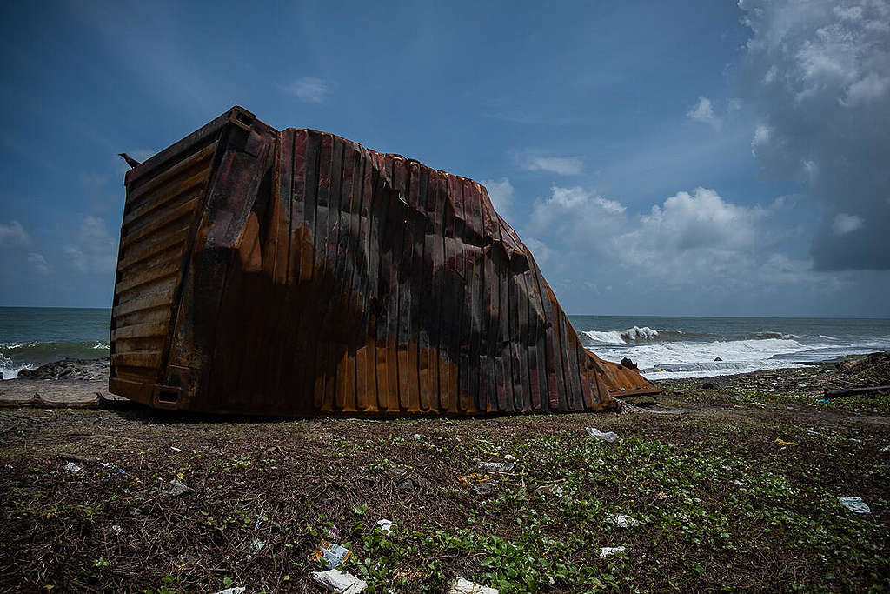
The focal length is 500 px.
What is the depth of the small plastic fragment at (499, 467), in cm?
510.9
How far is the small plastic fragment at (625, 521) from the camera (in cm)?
418.0
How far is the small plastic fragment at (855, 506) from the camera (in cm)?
474.2
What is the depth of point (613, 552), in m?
3.715
